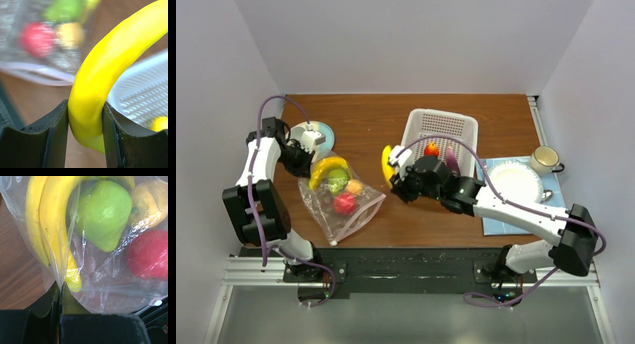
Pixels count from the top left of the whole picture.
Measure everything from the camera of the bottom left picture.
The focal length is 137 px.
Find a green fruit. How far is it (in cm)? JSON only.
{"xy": [105, 210], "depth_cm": 15.9}
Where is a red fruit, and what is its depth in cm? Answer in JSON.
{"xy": [154, 258], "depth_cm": 19.7}
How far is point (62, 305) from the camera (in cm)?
8.7
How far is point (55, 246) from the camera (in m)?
0.146
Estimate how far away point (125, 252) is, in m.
0.220
